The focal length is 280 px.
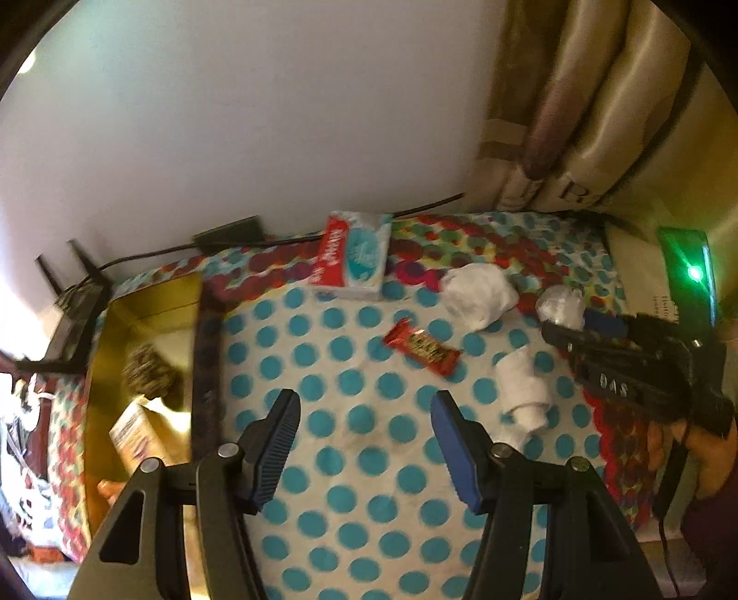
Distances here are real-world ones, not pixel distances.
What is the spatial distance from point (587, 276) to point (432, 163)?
24.6cm

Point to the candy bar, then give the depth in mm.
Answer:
[422, 349], 230 mm

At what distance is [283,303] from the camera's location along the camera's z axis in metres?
0.283

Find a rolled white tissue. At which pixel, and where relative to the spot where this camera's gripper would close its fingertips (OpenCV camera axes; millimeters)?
(524,388), offset (122, 18, 57)

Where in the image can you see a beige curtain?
(577, 116)

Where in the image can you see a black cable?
(278, 241)

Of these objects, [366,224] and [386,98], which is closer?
[386,98]

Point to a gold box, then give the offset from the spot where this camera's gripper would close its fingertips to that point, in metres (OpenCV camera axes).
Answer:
[152,314], offset (-0.259, -0.040, 0.146)

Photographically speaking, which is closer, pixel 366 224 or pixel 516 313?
pixel 516 313

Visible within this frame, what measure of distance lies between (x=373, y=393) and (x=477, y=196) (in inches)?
10.68

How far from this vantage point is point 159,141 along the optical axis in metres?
0.198

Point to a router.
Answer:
[69, 319]

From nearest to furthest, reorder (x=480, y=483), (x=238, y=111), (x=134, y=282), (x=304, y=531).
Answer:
(x=480, y=483)
(x=304, y=531)
(x=238, y=111)
(x=134, y=282)

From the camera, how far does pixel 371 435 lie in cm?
21.2

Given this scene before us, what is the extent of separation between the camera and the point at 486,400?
21.9 centimetres

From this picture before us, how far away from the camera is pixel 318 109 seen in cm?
22.1

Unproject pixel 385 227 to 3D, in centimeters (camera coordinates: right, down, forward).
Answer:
(2.3, -9.8, 29.4)

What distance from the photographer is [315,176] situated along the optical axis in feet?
0.947

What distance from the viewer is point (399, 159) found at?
0.926 feet

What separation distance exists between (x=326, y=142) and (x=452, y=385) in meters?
0.270

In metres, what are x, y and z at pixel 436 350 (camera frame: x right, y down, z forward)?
(0.059, 0.026, 0.227)

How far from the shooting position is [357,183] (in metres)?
0.305

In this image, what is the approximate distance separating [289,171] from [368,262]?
14.0 centimetres
